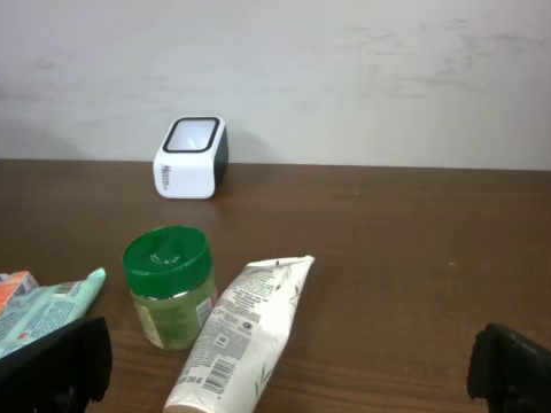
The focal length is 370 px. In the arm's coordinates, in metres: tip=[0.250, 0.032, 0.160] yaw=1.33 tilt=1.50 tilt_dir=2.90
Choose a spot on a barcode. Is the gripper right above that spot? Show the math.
Barcode: at (217, 380)
Where the gripper would land: below the image
Gap right in the image ≈ -0.049 m
Gap up in the image ≈ 0.084 m
Image right, in the arm's axes = (cos(yaw), sin(yaw)) = (cos(1.33), sin(1.33)) = (0.238, 0.971)
Image up, in the arm's axes = (-sin(yaw), cos(yaw)) = (-0.971, 0.238)
Move = gap right · image right + gap up · image up = -0.049 · (0.238, 0.971) + 0.084 · (-0.971, 0.238) = (-0.093, -0.028) m
Target = tip + move = (0.250, 0.032) + (-0.093, -0.028) = (0.157, 0.004) m
Distance to move = √((-0.093)² + (-0.028)²) = 0.097 m
Lined up (within 0.02 m)? 0.097 ≥ 0.02, so no
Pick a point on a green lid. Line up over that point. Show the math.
Green lid: at (167, 258)
Where the gripper would land: below the image
Gap right in the image ≈ -0.095 m
Gap up in the image ≈ 0.159 m
Image right, in the arm's axes = (cos(yaw), sin(yaw)) = (cos(1.33), sin(1.33)) = (0.238, 0.971)
Image up, in the arm's axes = (-sin(yaw), cos(yaw)) = (-0.971, 0.238)
Move = gap right · image right + gap up · image up = -0.095 · (0.238, 0.971) + 0.159 · (-0.971, 0.238) = (-0.177, -0.054) m
Target = tip + move = (0.250, 0.032) + (-0.177, -0.054) = (0.073, -0.022) m
Distance to move = √((-0.177)² + (-0.054)²) = 0.185 m
Lined up before the move (within 0.02 m)? 0.185 ≥ 0.02, so no
